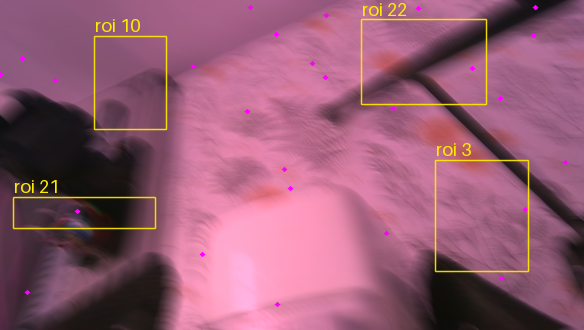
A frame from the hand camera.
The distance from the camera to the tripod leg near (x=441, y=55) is 16.9 cm.
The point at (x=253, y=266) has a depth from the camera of 6.4 cm.
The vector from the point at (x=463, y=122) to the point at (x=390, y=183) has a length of 9.8 cm.
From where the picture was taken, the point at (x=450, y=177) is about 27.1 cm away.
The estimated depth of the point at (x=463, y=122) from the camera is 20.6 cm.
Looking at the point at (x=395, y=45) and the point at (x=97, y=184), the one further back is the point at (x=395, y=45).
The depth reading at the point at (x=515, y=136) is 27.4 cm.
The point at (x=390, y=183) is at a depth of 28.8 cm.
